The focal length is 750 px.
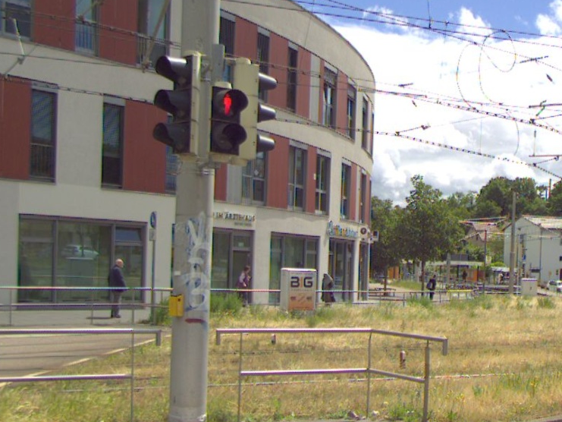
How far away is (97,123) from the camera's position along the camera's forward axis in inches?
1003

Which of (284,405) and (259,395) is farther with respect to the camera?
(259,395)

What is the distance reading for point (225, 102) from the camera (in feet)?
20.6

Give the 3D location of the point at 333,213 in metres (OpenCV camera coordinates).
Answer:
(2.62, 0.16, 37.00)

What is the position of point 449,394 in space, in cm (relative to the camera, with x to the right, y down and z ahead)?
(187, 196, 805)

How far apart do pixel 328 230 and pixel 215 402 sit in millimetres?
28802

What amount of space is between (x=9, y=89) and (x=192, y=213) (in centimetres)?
1832

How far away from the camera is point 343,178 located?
128ft

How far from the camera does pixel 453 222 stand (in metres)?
50.6

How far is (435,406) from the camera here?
7307 millimetres

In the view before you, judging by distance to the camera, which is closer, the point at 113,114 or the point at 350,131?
the point at 113,114

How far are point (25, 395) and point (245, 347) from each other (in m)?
5.49

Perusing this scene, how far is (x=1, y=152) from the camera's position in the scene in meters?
23.5

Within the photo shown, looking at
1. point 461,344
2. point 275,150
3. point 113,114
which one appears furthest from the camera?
point 275,150

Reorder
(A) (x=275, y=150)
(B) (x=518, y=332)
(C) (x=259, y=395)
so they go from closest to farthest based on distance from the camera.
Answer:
(C) (x=259, y=395) < (B) (x=518, y=332) < (A) (x=275, y=150)

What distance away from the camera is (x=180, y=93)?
21.2 feet

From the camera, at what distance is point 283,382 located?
31.7 feet

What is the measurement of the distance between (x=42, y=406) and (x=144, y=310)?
54.9ft

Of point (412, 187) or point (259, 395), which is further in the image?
point (412, 187)

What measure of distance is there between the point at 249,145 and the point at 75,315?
618 inches

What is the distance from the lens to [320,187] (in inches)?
1419

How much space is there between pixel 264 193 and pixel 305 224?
11.8 feet

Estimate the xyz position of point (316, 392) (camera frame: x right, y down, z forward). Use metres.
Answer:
(0.42, 2.03, 8.54)
